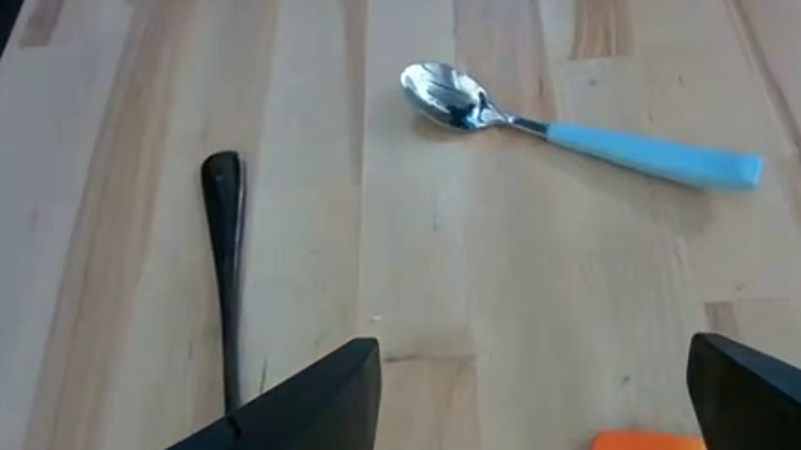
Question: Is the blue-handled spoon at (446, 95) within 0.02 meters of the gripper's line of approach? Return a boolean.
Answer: False

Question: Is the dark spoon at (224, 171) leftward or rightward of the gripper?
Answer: left

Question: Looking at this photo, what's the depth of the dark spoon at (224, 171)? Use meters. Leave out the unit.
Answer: 0.259

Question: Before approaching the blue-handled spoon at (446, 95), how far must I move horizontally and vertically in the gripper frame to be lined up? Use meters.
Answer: left 0.030; up 0.033

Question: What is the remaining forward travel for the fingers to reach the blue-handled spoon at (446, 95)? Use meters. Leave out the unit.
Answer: 0.174

